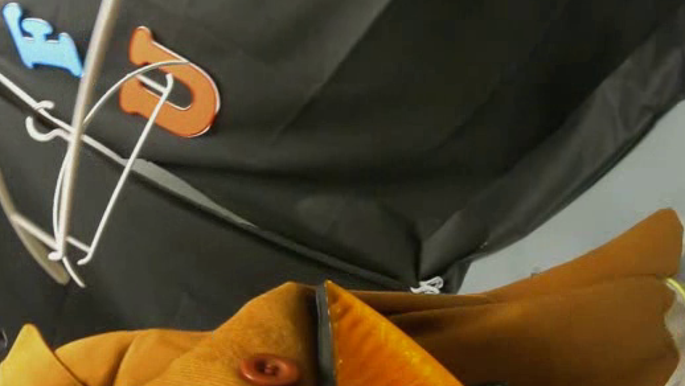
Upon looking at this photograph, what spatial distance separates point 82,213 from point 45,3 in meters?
0.60

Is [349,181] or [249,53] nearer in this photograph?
[249,53]

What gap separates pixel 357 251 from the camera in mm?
1180

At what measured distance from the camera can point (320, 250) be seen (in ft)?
3.70

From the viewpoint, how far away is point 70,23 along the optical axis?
62.8cm

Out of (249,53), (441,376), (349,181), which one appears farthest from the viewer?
(349,181)

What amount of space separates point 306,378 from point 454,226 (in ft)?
3.93

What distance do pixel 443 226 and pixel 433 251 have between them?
0.11 m

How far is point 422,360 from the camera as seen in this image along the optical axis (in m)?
0.10

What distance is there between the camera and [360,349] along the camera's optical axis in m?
0.11

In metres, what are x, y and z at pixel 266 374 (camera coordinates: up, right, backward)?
(-0.055, -0.018, -0.093)

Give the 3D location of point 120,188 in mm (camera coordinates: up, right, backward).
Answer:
(0, -525, -853)

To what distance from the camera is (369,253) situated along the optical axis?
1.20 m

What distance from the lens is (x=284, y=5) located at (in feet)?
2.04

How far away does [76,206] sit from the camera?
0.85 m

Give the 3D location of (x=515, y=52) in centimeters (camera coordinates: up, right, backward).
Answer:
(29.6, 34.7, -68.1)

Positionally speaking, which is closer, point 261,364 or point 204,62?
point 261,364

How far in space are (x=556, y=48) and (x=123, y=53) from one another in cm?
92.0

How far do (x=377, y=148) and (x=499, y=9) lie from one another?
0.45 m

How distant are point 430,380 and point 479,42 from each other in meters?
0.72

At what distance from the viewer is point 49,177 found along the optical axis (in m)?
0.81

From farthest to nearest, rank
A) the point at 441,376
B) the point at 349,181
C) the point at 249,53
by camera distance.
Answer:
the point at 349,181, the point at 249,53, the point at 441,376
